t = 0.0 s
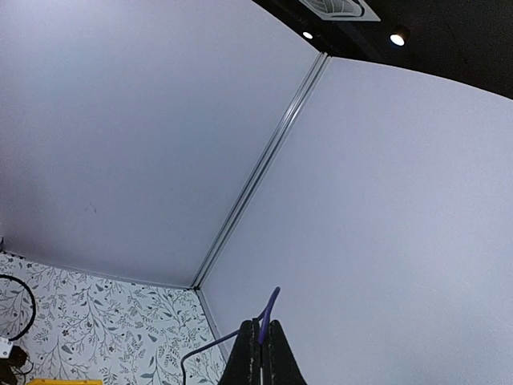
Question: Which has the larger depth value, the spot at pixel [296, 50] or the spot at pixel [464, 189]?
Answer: the spot at pixel [296, 50]

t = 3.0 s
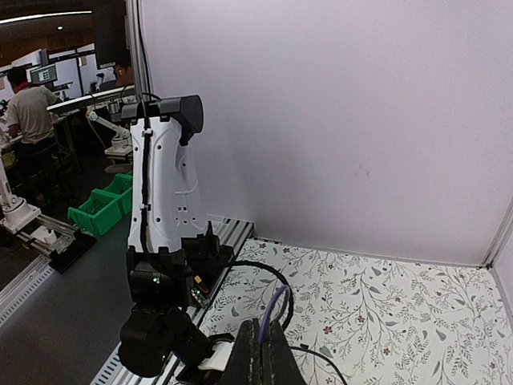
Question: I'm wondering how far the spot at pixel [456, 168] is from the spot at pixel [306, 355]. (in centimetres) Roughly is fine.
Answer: 53 cm

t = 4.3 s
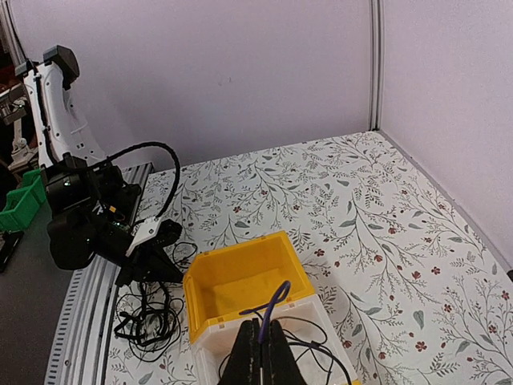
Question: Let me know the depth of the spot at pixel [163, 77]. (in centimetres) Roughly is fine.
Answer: 67 cm

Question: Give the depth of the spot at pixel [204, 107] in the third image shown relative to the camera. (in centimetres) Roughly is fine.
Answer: 74 cm

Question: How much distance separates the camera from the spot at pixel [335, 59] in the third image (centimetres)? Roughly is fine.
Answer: 70 cm

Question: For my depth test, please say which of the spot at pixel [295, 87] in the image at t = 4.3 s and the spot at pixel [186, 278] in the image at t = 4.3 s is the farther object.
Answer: the spot at pixel [295, 87] in the image at t = 4.3 s

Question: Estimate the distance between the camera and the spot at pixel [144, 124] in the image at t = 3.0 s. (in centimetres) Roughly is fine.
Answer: 33 cm

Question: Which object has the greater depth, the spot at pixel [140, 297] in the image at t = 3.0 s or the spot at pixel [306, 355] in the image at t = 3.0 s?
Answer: the spot at pixel [306, 355] in the image at t = 3.0 s

